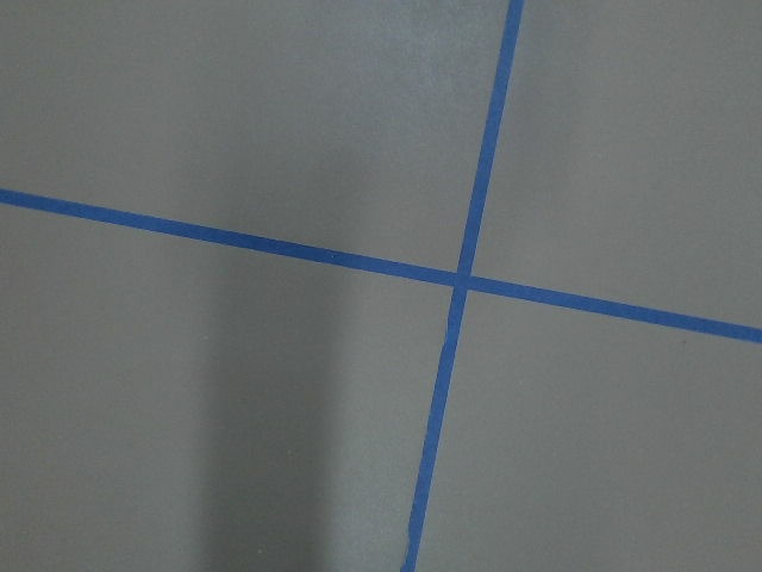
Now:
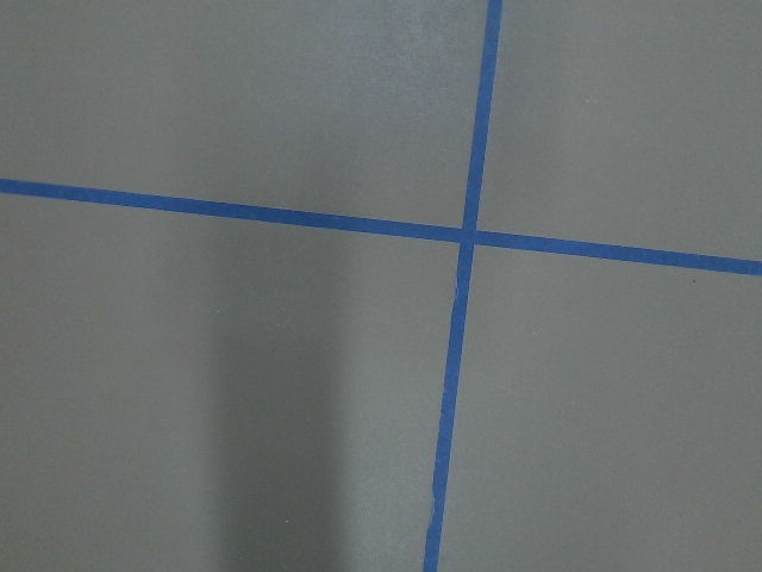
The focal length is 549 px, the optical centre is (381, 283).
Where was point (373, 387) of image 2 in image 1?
[356, 424]
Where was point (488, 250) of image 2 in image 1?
[481, 296]
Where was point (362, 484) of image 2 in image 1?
[338, 519]
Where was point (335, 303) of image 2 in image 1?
[324, 337]
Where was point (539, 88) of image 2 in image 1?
[545, 139]
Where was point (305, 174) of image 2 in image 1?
[304, 207]
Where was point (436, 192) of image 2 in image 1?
[433, 234]
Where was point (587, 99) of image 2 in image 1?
[591, 153]
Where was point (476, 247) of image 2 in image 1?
[469, 292]
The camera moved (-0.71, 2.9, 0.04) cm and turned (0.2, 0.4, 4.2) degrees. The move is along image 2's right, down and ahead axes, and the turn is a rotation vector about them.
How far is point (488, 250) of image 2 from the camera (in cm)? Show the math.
Match in image 1: (481, 296)
Lens distortion: small
With the camera's turn undone = (481, 296) rotated by (-0.2, -0.4, -4.2) degrees = (478, 291)
Parallax in y = 291 - 250 = 41 px
Pixels from centre = 291 - 283 = 8 px
Depth = (focal length * move down - pixels from centre * move ahead) / parallax = (549 * 2.9 - 8 * 0.04) / 41 = (1592.1 - 0.32) / 41 = 1591.78 / 41 = 38.8 cm
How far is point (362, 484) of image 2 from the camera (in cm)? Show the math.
Match in image 1: (338, 519)
Lens distortion: small
With the camera's turn undone = (338, 519) rotated by (-0.2, -0.4, -4.2) degrees = (352, 524)
Parallax in y = 524 - 484 = 40 px
Pixels from centre = 524 - 283 = 241 px
Depth = (focal length * move down - pixels from centre * move ahead) / parallax = (549 * 2.9 - 241 * 0.04) / 40 = (1592.1 - 9.64) / 40 = 1582.46 / 40 = 39.6 cm
